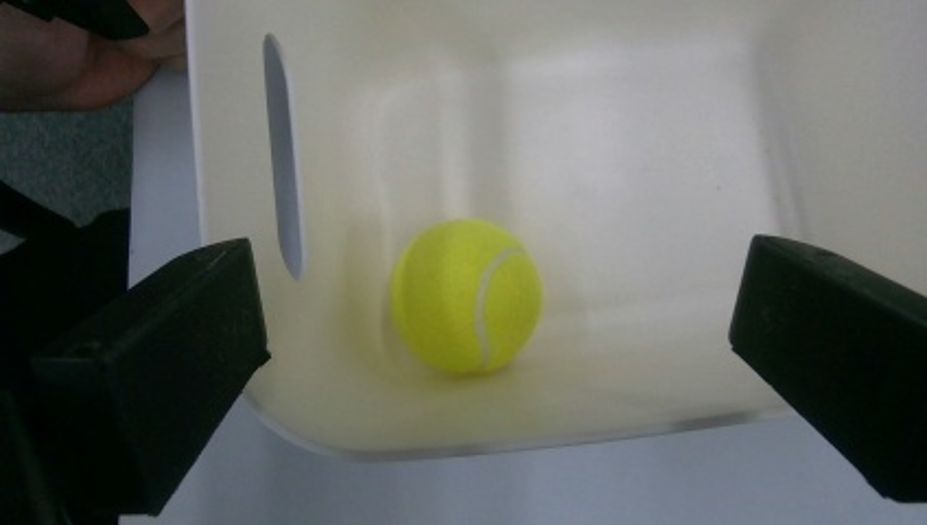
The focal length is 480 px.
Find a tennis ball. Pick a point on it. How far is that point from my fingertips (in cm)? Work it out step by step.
Where the fingertips would meet: at (500, 289), depth ≈ 11.2 cm
Tennis ball: at (464, 283), depth ≈ 21.3 cm
Forward = object depth - fingertip depth = 21.3 - 11.2 = 10.1 cm
Right of the fingertips ≈ -0.8 cm
Down from the fingertips ≈ 0.3 cm
Distance = √(forward² + right² + down²) = √(10.1² + (-0.8)² + 0.3²) = 10.1 cm
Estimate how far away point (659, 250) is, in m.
0.245
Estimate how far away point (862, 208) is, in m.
0.216
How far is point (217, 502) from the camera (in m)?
0.238
